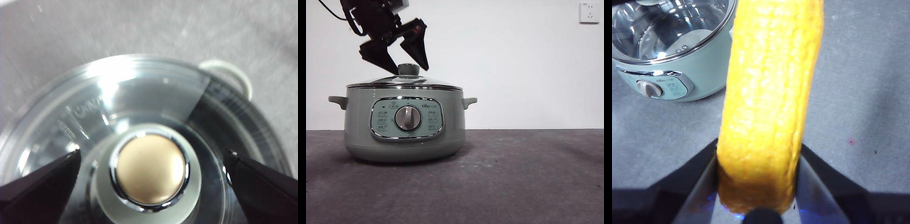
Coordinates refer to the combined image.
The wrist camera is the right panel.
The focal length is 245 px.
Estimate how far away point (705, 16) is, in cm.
50.9
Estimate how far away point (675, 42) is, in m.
0.527
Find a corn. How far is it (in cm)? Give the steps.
Location: (772, 82)
Edge pixels: (726, 82), (809, 94)
Size in the image = √((809 - 726)² + (94 - 82)²) = 84 px
Real size ≈ 3.9 cm
Distance from the camera = focal length · real size / size in the image = 245 · 3.9 / 84 = 11.4 cm
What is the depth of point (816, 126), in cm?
41.2
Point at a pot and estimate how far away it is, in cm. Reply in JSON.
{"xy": [671, 49], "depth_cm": 51.8}
